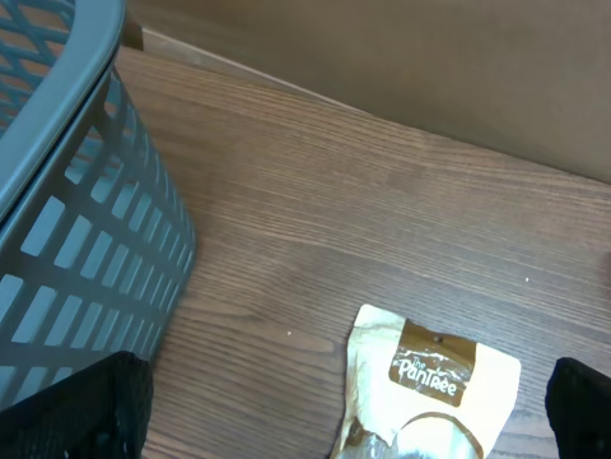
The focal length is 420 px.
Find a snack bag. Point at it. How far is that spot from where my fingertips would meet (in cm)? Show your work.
Where the fingertips would meet: at (340, 377), depth ≈ 9.5 cm
Snack bag: at (433, 383), depth ≈ 35.7 cm
Ahead = object depth - fingertip depth = 35.7 - 9.5 = 26.2 cm
Right of the fingertips ≈ 7.7 cm
Down from the fingertips ≈ 9.8 cm
Distance = √(ahead² + right² + down²) = √(26.2² + 7.7² + 9.8²) = 29.0 cm
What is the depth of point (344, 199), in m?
0.441
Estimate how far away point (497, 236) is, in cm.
42.8
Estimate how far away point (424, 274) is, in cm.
41.3
